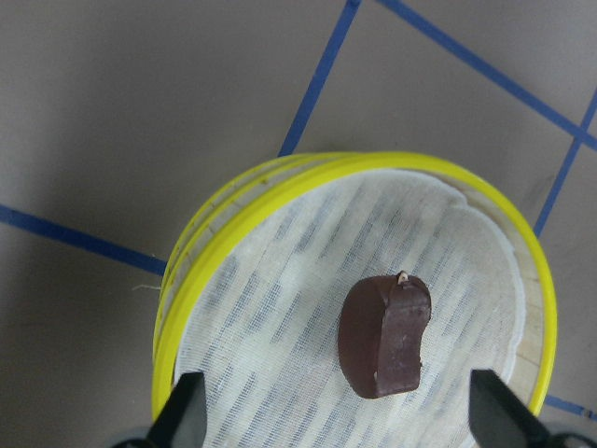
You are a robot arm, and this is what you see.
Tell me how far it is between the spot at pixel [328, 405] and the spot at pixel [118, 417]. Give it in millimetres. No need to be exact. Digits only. 154
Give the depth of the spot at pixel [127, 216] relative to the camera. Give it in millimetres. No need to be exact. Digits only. 284
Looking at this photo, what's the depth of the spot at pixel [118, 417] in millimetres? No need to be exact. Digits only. 302
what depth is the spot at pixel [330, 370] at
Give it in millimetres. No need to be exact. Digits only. 254
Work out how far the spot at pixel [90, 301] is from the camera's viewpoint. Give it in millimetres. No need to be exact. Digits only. 285
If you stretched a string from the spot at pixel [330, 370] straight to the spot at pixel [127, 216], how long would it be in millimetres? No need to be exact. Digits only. 163
